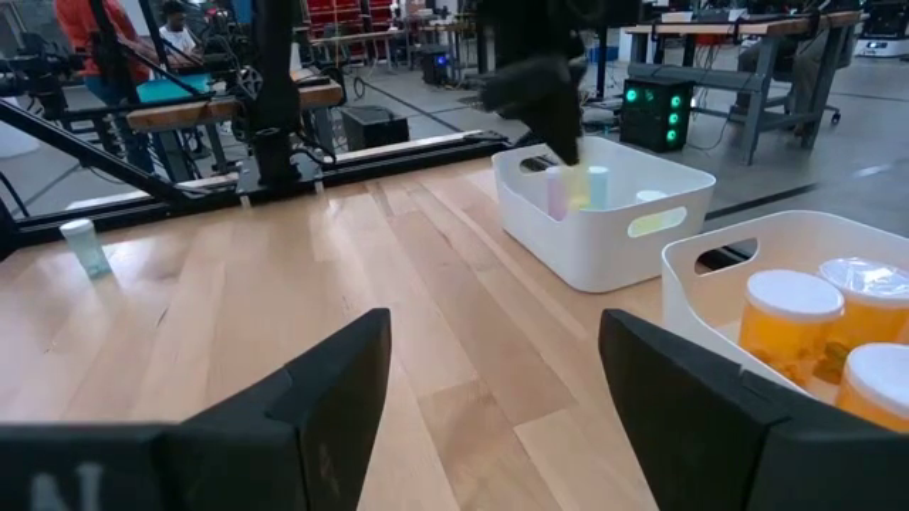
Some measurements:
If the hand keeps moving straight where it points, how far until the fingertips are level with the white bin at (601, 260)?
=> 25.8 cm
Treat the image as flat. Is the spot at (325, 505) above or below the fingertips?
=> Below
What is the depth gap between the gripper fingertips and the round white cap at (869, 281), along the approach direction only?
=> 14.3 cm
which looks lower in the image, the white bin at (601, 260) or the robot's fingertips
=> The robot's fingertips
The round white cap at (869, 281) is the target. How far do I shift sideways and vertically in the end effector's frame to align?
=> Right: 22.7 cm; down: 4.9 cm
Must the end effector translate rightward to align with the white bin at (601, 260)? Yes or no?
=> Yes
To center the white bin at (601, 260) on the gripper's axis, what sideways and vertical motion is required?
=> Right: 11.1 cm; down: 8.0 cm
